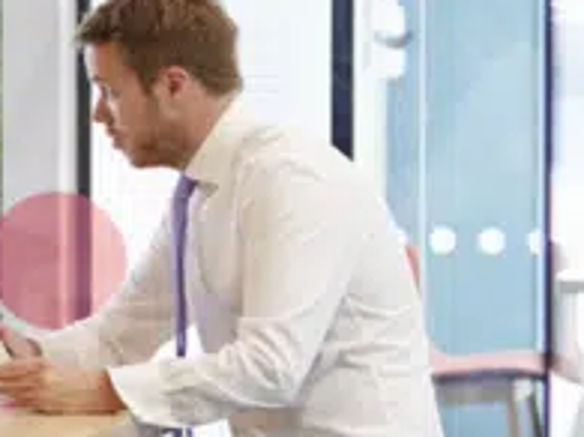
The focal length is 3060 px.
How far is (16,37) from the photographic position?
19.0ft

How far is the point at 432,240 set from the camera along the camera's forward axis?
5887 millimetres

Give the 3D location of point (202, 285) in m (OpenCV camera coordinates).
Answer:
(-0.13, 0.09, 4.29)

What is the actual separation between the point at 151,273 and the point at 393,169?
1436mm

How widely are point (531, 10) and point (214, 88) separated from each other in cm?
177

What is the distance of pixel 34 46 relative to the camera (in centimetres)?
577

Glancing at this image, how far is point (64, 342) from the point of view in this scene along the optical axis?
4515mm

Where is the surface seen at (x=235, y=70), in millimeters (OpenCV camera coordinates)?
(-79, -206, 4257)

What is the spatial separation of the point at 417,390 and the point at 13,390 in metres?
0.55

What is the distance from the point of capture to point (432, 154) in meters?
5.87

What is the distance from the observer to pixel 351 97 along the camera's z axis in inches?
230

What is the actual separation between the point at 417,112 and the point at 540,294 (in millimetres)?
423

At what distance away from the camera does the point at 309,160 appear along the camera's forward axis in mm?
4087

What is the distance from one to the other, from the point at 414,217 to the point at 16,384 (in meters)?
1.81

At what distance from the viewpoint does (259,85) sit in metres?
5.82

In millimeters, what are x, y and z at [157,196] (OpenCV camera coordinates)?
(-256, -43, 5806)

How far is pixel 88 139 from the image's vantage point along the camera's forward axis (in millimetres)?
5806
